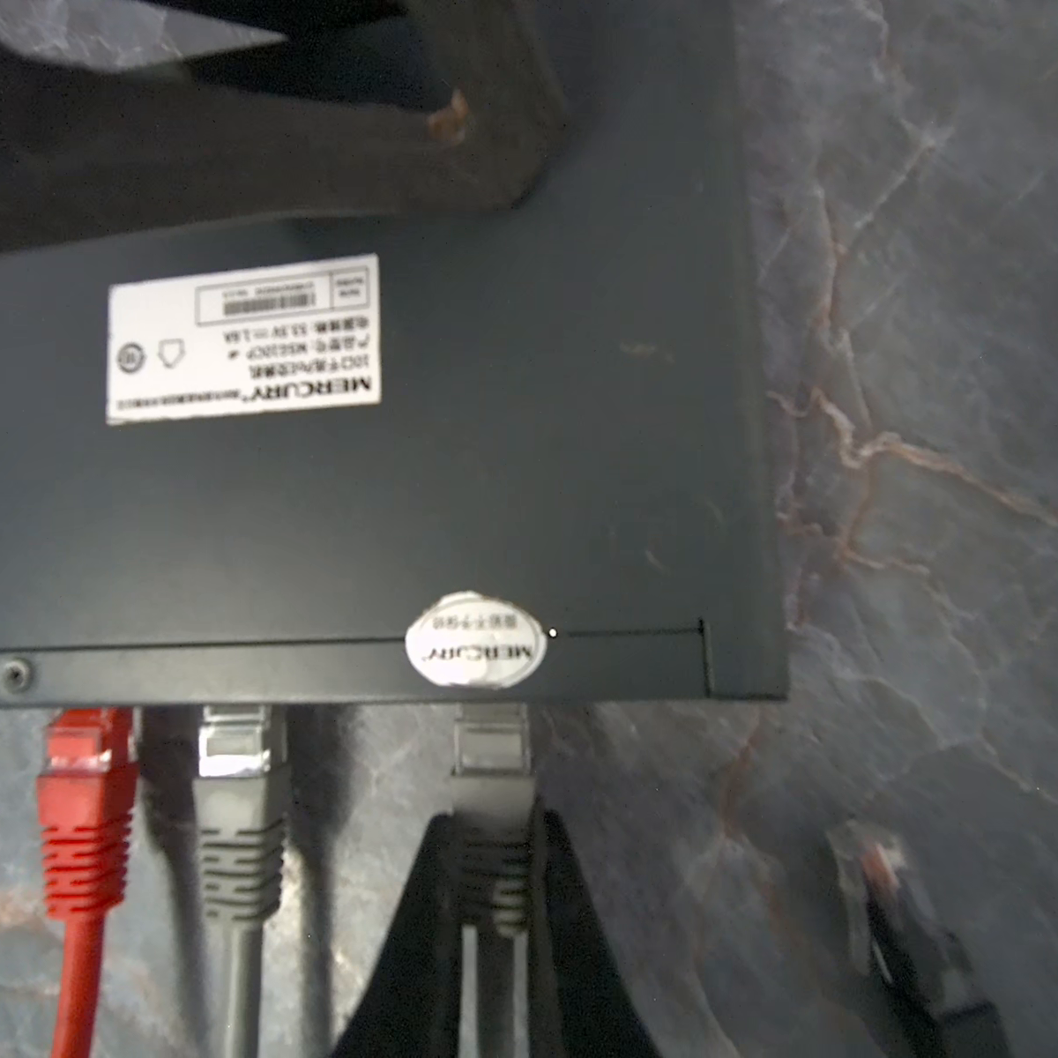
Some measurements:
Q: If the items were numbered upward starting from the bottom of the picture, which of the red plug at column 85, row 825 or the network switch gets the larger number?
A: The network switch.
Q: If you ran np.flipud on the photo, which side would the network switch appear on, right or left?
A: Left.
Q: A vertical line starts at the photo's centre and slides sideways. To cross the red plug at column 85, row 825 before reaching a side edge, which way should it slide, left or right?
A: Left.
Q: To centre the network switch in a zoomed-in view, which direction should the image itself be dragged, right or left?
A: Right.
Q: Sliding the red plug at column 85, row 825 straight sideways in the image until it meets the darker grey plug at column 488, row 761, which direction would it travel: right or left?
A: Right.
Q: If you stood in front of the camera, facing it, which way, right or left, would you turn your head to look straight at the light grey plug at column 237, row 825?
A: Right.
